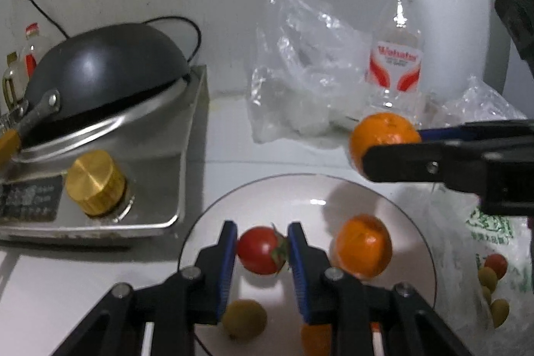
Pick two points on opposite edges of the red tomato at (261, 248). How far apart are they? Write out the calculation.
Actual size ≈ 2.5 cm
Edge pixels: (261, 225), (261, 275)
Size in pixels = 275 − 225 = 50 px
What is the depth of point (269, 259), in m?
0.104
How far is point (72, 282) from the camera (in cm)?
14.1
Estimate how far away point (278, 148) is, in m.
0.315
